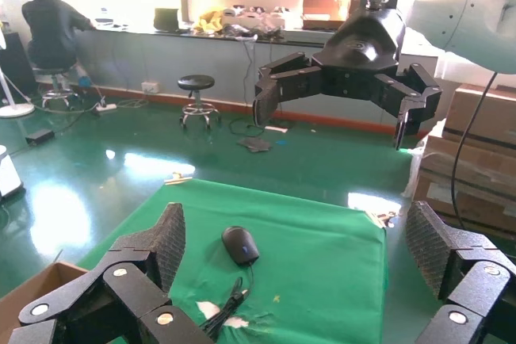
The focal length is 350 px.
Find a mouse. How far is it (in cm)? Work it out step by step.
Location: (238, 239)
Opposite edges: (230, 227), (251, 264)
Size in the image = √((251 - 230)² + (264 - 227)²) = 43 px
True size ≈ 8.7 cm
Depth = focal length · true size / size in the image = 350 · 8.7 / 43 = 70.8 cm
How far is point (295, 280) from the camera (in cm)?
65.7
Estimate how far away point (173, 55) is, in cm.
347.0
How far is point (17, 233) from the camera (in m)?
1.941
